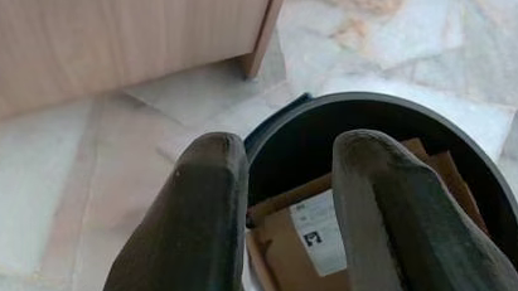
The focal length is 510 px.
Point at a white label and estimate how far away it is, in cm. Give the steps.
Position in the image: (314, 219)
Edge pixels: (309, 198), (334, 272)
Size in the image = sqrt((334 - 309)^2 + (272 - 198)^2) = 78 px
Physical size ≈ 8.9 cm
Depth = focal length * physical size / size in the image = 510 * 8.9 / 78 = 58.2 cm
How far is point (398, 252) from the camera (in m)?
0.064
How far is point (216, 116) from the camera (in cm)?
78.9
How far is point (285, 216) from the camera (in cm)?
62.5
